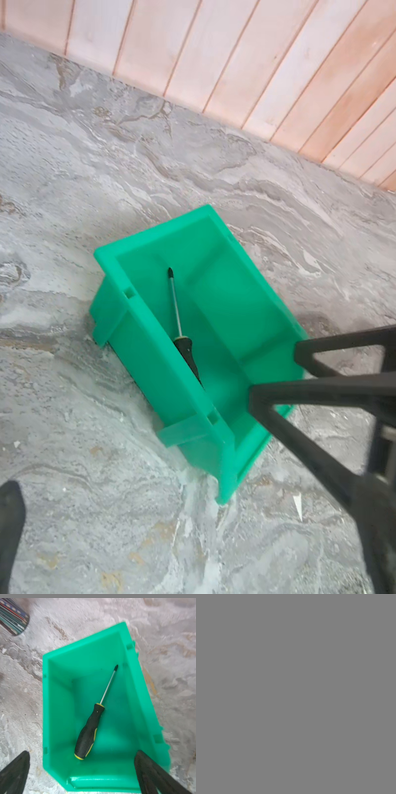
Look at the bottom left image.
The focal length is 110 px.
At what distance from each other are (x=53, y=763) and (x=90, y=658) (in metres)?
0.144

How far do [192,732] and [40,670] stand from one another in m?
0.299

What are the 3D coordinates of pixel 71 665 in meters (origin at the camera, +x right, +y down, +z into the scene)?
(-0.045, -0.047, 0.180)

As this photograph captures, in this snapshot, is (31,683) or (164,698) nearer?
(164,698)

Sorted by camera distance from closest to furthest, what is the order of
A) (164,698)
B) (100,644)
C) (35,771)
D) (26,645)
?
(100,644) < (164,698) < (35,771) < (26,645)

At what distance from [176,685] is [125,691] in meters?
0.071

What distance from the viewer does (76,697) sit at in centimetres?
21.0

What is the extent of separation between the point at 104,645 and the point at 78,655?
40mm

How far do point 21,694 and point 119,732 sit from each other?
0.805ft

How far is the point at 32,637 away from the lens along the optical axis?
0.291m

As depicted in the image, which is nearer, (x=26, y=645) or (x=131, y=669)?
(x=131, y=669)

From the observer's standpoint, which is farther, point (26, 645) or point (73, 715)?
point (26, 645)

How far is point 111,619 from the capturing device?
0.237 metres

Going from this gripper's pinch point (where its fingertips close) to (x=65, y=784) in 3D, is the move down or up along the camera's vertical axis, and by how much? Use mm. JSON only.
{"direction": "down", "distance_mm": 47}

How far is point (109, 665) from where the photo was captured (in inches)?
7.90

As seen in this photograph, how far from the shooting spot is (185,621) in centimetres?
19.9

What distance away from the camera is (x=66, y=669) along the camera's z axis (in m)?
0.186

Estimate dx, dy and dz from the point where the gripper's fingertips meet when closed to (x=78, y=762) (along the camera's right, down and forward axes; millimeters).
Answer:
(-19, 46, 74)

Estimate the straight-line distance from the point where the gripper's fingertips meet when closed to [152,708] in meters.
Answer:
0.076

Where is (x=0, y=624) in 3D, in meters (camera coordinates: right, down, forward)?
(-0.267, -0.184, 0.266)

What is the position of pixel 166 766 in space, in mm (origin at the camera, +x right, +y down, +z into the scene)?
(56, 54, 99)

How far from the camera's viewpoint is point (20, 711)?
24.2 cm

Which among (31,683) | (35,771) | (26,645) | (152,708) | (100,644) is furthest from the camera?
(26,645)

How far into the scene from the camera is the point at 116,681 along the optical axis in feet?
0.655

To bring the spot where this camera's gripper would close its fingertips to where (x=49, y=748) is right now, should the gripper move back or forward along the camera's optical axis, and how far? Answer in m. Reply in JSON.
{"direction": "forward", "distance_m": 0.029}

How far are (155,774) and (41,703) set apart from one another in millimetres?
229

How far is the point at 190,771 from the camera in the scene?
0.154m
